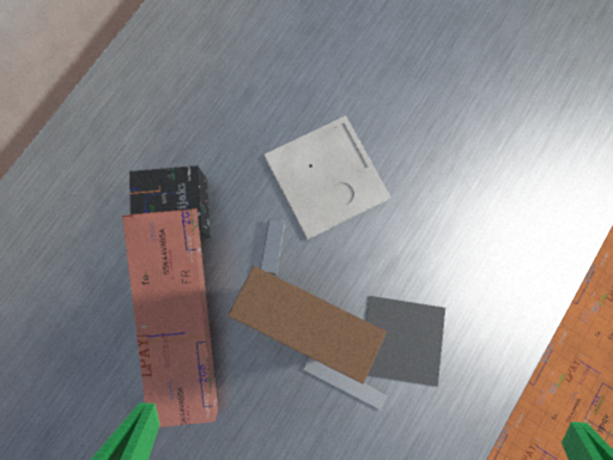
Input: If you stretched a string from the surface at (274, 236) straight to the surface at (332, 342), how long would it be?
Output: About 10 in
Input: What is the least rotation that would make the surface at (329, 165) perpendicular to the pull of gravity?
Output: About 0 degrees
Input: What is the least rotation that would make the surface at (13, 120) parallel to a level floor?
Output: About 90 degrees
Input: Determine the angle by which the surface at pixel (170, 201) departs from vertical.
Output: About 90 degrees
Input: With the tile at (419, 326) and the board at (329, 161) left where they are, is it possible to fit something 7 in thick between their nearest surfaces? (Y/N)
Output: N
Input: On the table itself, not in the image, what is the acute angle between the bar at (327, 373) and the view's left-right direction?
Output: About 27 degrees
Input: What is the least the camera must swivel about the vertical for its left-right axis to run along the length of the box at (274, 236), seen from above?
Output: About 81 degrees
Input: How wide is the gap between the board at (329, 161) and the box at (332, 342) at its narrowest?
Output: About 3 in
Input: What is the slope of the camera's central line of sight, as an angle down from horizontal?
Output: About 80 degrees
